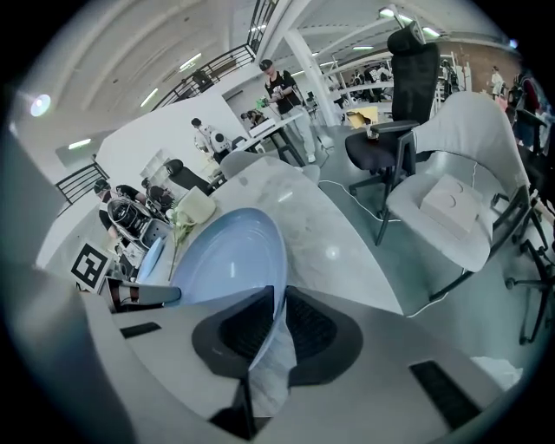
> Compare the depth of the plate at (226, 256) and point (192, 146); which is closer to the camera?
the plate at (226, 256)
> distance from camera to point (358, 292)? In centimeters, please.
10.2 cm
> Looking at this photo, what's the depth of point (215, 238)? In centimeters, please.
21.1 cm
> Give me the range from the camera to point (399, 265). In centimeters, please.
61.3 cm
